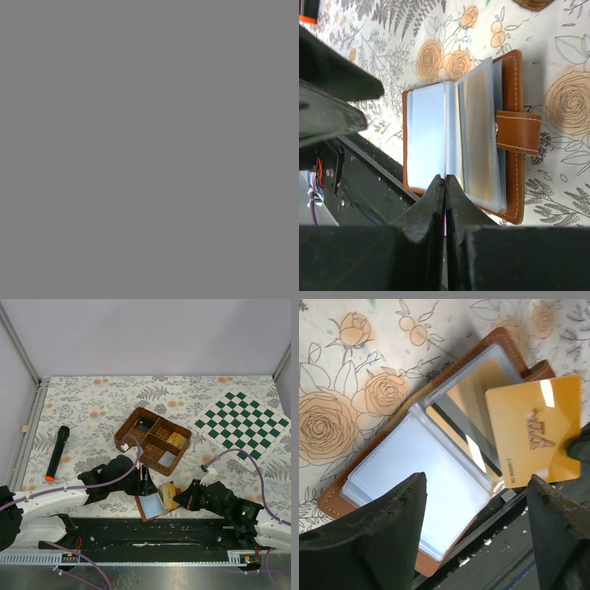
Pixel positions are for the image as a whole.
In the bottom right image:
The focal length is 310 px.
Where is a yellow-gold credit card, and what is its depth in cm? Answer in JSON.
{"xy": [532, 429], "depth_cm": 19.3}
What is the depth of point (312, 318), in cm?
15.9
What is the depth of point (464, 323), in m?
0.21
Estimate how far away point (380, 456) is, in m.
0.18
